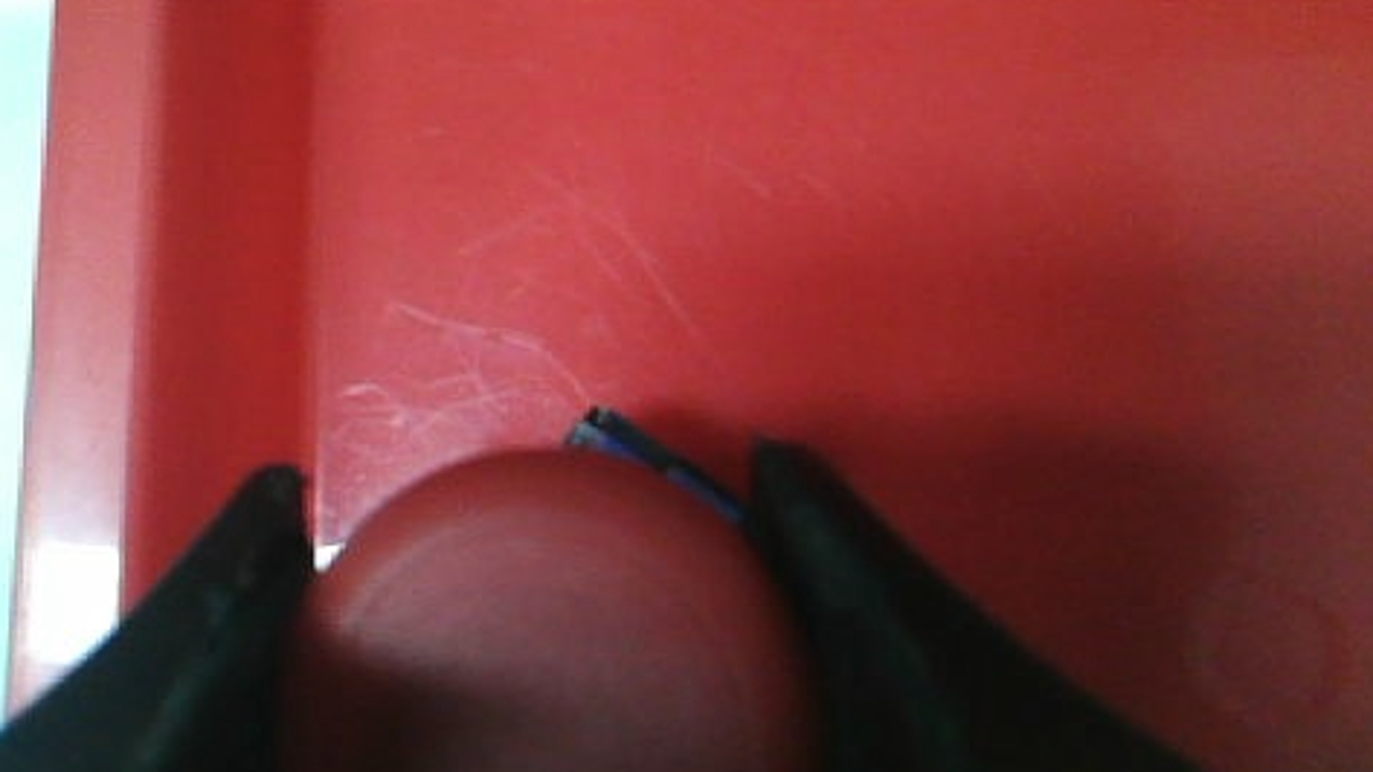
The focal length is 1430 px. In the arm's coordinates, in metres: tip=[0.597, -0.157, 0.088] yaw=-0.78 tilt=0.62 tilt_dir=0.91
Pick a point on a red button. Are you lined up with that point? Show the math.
Red button: pixel (558, 680)
Spot straight below the gripper: (555, 570)
Error right in the image ≈ 0.002 m
Error up in the image ≈ -0.006 m
Image right, in the arm's axes = (cos(yaw), sin(yaw)) = (cos(-0.78), sin(-0.78)) = (0.711, -0.703)
Image up, in the arm's axes = (-sin(yaw), cos(yaw)) = (0.703, 0.711)
Move = error right · image right + error up · image up = 0.002 · (0.711, -0.703) + (-0.006) · (0.703, 0.711) = (-0.003, -0.006) m
New position = tip + move = (0.597, -0.157) + (-0.003, -0.006) = (0.594, -0.163) m
Length of the move = √((-0.003)² + (-0.006)²) = 0.007 m
Lined up (within 0.02 m)? 0.007 < 0.02, so yes
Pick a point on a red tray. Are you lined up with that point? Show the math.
Red tray: pixel (991, 68)
Spot straight below the gripper: (555, 570)
Error right in the image ≈ 0.053 m
Error up in the image ≈ 0.061 m
Image right, in the arm's axes = (cos(yaw), sin(yaw)) = (cos(-0.78), sin(-0.78)) = (0.711, -0.703)
Image up, in the arm's axes = (-sin(yaw), cos(yaw)) = (0.703, 0.711)
Move = error right · image right + error up · image up = 0.053 · (0.711, -0.703) + 0.061 · (0.703, 0.711) = (0.081, 0.006) m
New position = tip + move = (0.597, -0.157) + (0.081, 0.006) = (0.678, -0.151) m
Length of the move = √(0.081² + 0.006²) = 0.081 m
Lined up (within 0.02 m)? 0.081 ≥ 0.02, so no
